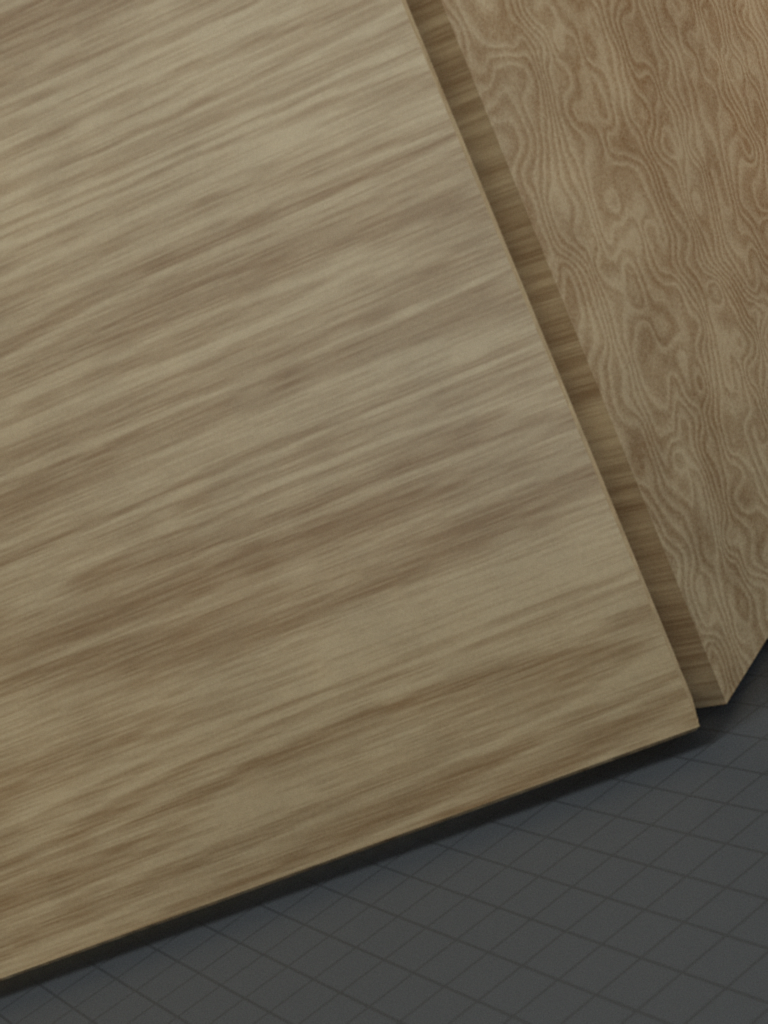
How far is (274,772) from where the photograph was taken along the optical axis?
1.106 feet

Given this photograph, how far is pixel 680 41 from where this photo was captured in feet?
1.268

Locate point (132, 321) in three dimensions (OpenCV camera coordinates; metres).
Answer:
(-0.045, -0.034, 0.314)

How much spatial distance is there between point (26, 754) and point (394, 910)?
0.078 m

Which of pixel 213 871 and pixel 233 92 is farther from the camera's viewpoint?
pixel 213 871

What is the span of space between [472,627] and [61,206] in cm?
10.6

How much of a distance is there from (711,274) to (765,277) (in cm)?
2.9

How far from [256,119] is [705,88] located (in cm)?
13.3

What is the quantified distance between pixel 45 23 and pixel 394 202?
6.6 centimetres

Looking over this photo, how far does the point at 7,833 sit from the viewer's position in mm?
345

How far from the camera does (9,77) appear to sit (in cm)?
30.3

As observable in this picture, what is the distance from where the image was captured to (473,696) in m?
0.330

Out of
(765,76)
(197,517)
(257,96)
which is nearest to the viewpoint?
(257,96)

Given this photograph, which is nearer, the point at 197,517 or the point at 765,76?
the point at 197,517

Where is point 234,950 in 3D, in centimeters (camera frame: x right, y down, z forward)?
(-2.8, 8.3, 33.3)

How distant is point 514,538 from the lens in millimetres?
321

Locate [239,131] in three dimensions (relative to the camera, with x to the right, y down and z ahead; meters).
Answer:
(-0.025, -0.065, 0.303)

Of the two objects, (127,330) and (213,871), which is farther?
(213,871)

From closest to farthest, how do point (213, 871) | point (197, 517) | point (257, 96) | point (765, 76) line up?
point (257, 96), point (197, 517), point (213, 871), point (765, 76)

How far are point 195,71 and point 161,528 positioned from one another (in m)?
0.082

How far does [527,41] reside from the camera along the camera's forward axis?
1.079 ft

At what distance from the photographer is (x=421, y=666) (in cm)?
32.9

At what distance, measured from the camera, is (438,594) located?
32.5 cm
